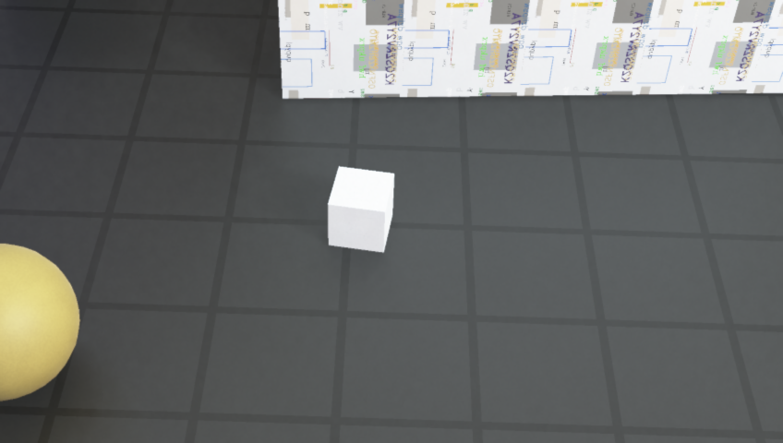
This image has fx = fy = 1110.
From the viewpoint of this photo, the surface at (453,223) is 49 cm away.
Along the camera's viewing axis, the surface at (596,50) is 54 cm out.
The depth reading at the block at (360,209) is 46 cm.
